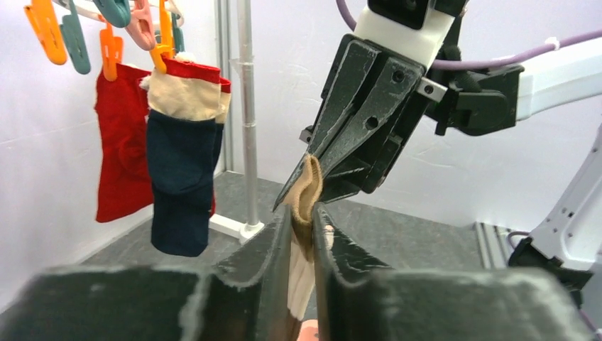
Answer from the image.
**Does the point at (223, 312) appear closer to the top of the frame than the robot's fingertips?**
No.

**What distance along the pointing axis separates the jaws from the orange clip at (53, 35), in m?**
Approx. 0.205 meters.

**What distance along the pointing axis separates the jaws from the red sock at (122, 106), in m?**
Approx. 0.231 meters.

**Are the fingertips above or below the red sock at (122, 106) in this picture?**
Below.

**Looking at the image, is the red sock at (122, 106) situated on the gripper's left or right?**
Left.

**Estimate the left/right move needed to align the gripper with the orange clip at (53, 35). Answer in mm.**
237 millimeters left.

